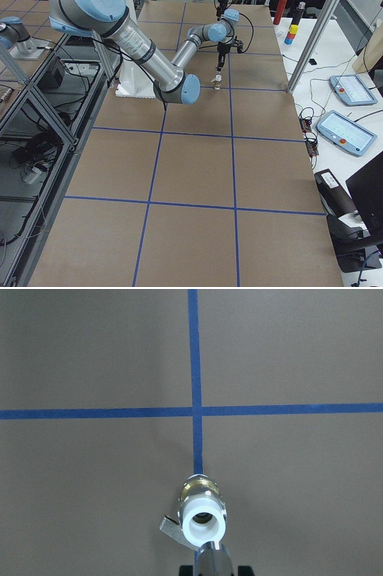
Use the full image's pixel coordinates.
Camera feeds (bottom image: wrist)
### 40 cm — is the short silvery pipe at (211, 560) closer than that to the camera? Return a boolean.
true

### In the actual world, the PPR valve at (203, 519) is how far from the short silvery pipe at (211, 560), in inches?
about 3.1 in

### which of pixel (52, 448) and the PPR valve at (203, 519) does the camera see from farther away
pixel (52, 448)

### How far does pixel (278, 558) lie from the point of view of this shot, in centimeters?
about 31.0 cm

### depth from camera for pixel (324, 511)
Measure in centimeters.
about 30.5 cm

